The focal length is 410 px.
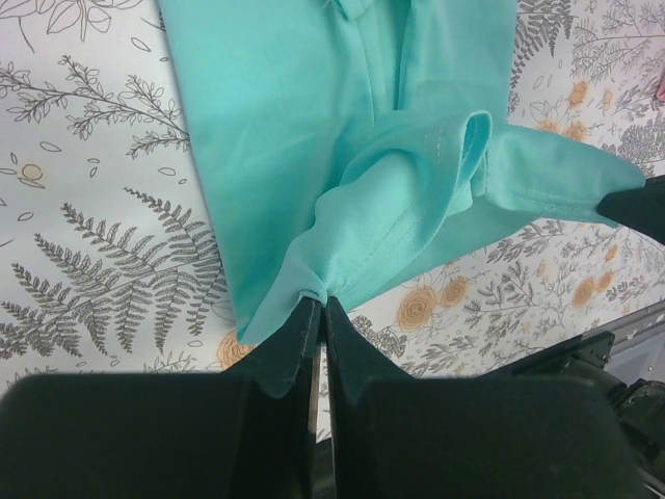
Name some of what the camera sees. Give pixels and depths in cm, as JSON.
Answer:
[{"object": "teal t-shirt", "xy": [291, 124], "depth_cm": 22.7}]

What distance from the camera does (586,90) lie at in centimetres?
34.4

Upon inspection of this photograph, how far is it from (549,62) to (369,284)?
0.885 feet

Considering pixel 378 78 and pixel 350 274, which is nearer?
pixel 350 274

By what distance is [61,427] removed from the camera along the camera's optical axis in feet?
0.099

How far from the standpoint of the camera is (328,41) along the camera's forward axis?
22.0cm

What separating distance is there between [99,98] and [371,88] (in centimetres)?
14.4

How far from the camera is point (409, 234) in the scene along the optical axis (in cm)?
16.5

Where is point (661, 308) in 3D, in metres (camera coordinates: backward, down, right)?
(-0.607, 0.083, 0.509)

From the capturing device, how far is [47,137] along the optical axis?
0.596 feet

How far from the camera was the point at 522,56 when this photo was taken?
0.296 metres

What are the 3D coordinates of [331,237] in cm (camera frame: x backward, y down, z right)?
(-15.2, -0.6, 0.3)

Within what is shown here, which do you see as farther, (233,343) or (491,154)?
(233,343)

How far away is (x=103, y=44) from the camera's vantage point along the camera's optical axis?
179 millimetres

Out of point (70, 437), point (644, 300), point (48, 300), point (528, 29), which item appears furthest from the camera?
point (644, 300)

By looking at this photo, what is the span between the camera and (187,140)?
0.691ft

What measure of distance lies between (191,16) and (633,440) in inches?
20.71

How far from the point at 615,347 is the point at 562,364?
150mm
